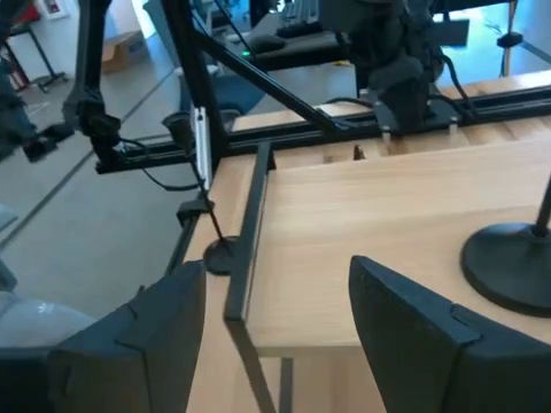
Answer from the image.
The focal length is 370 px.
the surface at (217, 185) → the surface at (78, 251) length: 159 centimetres.
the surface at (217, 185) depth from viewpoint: 65 centimetres.
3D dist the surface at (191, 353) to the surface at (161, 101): 382 centimetres.
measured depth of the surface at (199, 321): 9 centimetres.
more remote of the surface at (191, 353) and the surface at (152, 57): The surface at (152, 57).
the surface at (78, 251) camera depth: 189 centimetres.
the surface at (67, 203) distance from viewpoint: 233 centimetres.
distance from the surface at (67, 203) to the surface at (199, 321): 262 centimetres.
